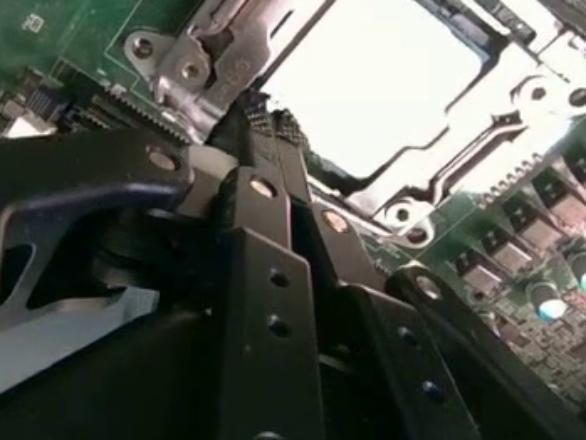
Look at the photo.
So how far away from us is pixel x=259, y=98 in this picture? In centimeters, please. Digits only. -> 15.6
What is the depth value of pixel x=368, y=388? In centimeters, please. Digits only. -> 8.9
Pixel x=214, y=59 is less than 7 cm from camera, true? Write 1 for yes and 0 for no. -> 0
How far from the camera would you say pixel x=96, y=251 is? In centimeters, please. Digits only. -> 10.3
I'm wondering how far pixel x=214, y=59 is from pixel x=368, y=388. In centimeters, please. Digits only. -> 9.7
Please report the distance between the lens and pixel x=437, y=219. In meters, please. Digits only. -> 0.195
